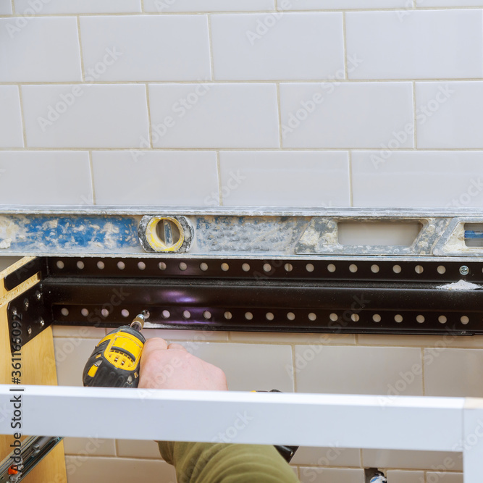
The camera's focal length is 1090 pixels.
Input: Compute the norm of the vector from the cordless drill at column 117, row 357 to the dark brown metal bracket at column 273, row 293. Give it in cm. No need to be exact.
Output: 21cm
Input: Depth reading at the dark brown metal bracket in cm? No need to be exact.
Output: 125cm
